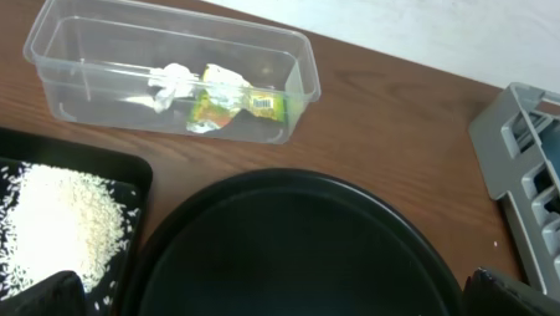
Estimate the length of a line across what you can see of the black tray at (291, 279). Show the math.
Physical size ≈ 34.3 cm
Edge pixels: (137, 269), (447, 269)
Size in the image = 447 − 137 = 310 px
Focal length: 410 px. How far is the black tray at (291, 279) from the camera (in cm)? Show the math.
Depth = focal length × physical size ÷ size in the image = 410 × 34.3 ÷ 310 = 45.4 cm
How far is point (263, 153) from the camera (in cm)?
52.5
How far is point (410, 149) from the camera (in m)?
0.605
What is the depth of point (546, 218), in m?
0.493
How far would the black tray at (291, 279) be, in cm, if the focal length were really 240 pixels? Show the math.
Depth = focal length × physical size ÷ size in the image = 240 × 34.3 ÷ 310 = 26.6 cm
